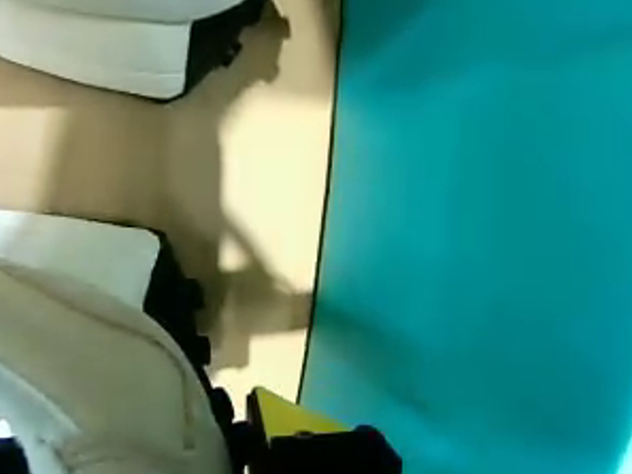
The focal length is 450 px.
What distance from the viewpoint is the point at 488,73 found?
101 millimetres

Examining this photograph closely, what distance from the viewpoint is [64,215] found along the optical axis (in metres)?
0.133

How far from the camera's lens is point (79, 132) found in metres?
0.133

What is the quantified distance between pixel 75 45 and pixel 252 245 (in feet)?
0.300

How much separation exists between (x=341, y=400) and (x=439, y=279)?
6.0 cm

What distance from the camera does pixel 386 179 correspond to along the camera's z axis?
0.140 meters

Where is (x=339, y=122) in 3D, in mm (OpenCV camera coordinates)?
(10, -44, 169)

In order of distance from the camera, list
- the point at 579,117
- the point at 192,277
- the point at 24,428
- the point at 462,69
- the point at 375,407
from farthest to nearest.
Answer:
the point at 192,277, the point at 375,407, the point at 462,69, the point at 579,117, the point at 24,428

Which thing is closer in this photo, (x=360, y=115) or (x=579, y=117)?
(x=579, y=117)

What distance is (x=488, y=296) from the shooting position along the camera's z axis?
0.322 feet

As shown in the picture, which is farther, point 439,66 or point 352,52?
point 352,52

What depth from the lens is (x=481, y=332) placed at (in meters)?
0.098

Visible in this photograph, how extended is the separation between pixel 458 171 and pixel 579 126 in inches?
1.49

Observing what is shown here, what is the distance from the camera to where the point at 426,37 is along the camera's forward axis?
0.123 metres

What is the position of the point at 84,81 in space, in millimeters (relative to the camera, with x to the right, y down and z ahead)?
(-74, -51, 127)

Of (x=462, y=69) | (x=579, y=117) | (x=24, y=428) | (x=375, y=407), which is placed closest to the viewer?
(x=24, y=428)

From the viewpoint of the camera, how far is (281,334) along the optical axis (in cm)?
17.0

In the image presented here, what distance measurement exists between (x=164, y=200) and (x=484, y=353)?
11.1 cm

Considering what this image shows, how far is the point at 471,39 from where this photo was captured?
0.106 m

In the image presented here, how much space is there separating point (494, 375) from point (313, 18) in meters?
0.144

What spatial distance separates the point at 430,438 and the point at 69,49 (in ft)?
0.491

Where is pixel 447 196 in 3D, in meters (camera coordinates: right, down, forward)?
(0.034, -0.010, 0.114)

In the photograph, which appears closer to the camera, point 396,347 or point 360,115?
point 396,347
